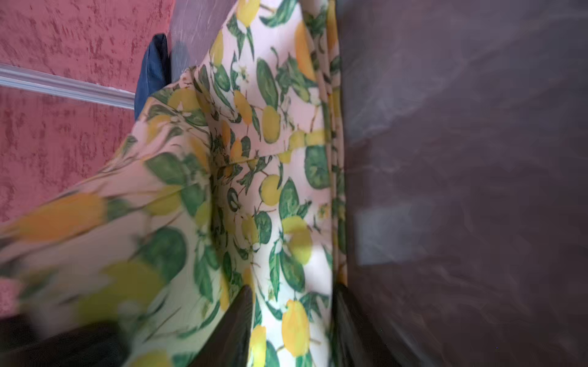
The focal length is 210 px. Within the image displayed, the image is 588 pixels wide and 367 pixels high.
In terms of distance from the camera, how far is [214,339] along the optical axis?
67 mm

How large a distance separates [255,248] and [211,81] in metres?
0.112

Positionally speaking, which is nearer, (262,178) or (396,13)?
(396,13)

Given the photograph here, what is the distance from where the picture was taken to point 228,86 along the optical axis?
0.432ft

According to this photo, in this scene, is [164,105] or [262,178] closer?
[262,178]

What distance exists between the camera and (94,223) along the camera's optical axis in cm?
7.5

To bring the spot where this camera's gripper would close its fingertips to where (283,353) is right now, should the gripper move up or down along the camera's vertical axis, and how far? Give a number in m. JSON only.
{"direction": "down", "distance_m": 0.033}

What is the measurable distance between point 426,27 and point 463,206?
5.8 centimetres

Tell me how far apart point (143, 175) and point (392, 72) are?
115 mm

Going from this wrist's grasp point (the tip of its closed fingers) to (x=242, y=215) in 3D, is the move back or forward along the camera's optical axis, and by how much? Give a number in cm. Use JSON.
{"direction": "forward", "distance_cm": 4.0}

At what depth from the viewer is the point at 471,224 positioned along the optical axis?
2.42 inches

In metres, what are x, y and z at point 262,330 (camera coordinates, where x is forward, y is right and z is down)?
(0.118, -0.016, 0.082)

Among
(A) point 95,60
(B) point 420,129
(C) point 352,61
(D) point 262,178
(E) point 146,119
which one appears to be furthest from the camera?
(A) point 95,60

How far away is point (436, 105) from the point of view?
0.069 meters

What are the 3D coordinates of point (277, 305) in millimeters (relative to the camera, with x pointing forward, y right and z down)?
(108, -7, 62)

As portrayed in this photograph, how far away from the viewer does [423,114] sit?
7.1 cm

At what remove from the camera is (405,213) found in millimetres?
75

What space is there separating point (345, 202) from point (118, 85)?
0.771 m

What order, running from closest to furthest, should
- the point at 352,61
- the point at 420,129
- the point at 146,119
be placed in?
the point at 420,129 < the point at 352,61 < the point at 146,119

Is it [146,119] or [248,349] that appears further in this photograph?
[146,119]

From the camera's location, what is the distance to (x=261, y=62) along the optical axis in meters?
0.103

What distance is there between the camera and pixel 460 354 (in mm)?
63

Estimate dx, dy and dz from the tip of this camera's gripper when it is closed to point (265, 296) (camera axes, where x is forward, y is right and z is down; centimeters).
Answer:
(2.1, -1.3, 1.2)

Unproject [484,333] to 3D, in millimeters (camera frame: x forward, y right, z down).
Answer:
(59, 56, 42)

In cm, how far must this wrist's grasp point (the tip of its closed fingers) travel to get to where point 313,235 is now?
3.0

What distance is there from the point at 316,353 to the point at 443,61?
0.115m

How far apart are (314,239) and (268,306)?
0.173 ft
